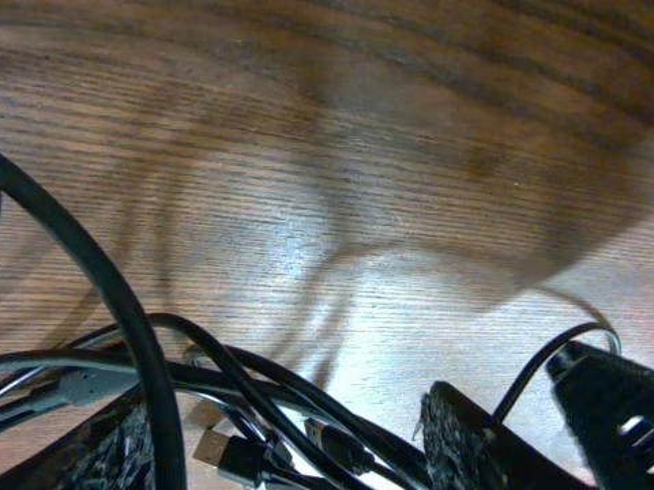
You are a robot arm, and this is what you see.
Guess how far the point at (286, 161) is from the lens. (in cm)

10.3 cm

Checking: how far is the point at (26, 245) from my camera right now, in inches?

3.9 in

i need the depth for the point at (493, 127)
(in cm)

11.3 cm

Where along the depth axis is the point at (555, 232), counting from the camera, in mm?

149 mm

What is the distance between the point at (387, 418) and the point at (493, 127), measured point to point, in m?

0.146 m

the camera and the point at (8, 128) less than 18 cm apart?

yes

